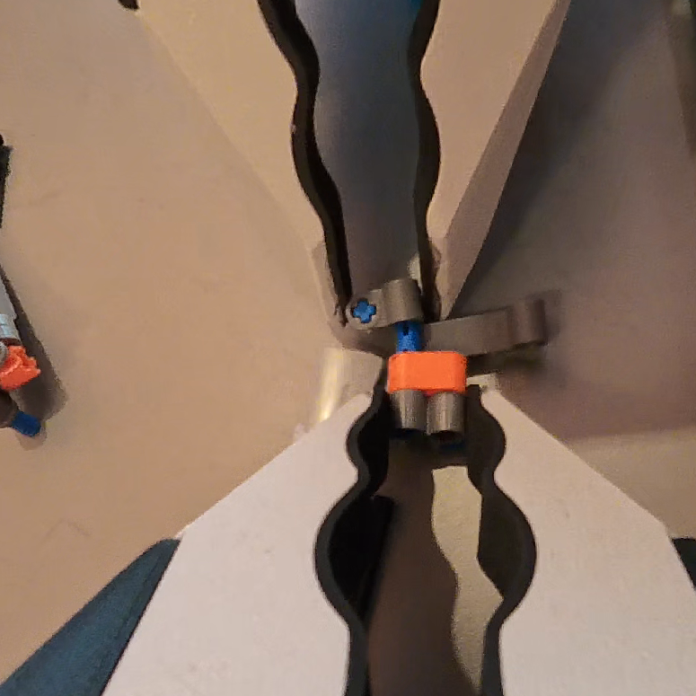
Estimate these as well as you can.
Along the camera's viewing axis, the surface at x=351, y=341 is 166 mm out.
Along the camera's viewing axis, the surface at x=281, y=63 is 126 mm out.
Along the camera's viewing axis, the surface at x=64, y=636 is 80 mm out.
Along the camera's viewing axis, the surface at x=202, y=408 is 171 mm out.
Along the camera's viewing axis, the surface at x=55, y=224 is 202 mm out.
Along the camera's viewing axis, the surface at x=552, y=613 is 76 mm out.
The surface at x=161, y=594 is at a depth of 85 mm.
